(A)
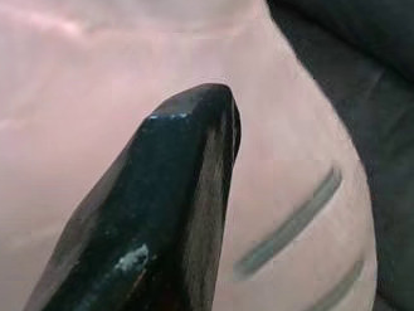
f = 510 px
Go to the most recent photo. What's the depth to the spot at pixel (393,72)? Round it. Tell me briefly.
Roughly 19 inches from the viewpoint.
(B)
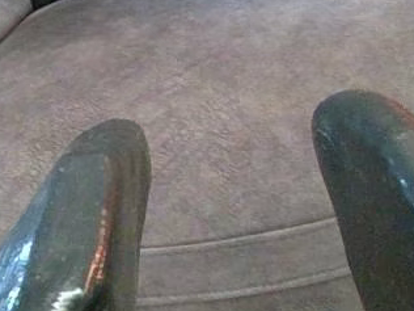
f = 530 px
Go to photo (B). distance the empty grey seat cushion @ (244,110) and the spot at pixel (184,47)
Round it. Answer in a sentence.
I'd say 4 inches.
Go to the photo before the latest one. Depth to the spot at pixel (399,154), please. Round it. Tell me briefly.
Roughly 19 inches.
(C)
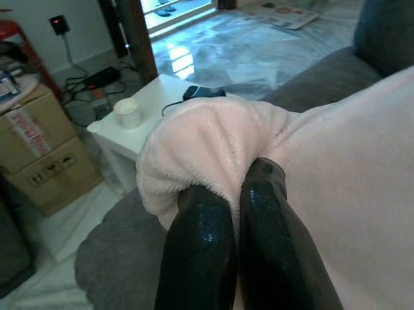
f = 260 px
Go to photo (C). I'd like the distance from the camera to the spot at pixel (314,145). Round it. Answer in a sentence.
The camera is 4 inches from the spot at pixel (314,145).
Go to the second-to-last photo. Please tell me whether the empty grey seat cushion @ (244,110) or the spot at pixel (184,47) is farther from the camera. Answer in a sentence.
The spot at pixel (184,47) is farther.
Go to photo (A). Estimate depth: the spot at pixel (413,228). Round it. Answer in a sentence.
It's 18 inches away.
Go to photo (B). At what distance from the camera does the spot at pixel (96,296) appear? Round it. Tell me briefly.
2 inches or so.
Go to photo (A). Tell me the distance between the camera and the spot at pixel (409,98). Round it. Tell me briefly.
Depth: 19 inches.
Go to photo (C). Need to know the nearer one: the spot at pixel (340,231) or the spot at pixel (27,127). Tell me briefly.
the spot at pixel (340,231)
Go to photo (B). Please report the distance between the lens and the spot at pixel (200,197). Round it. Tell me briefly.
About 13 inches.
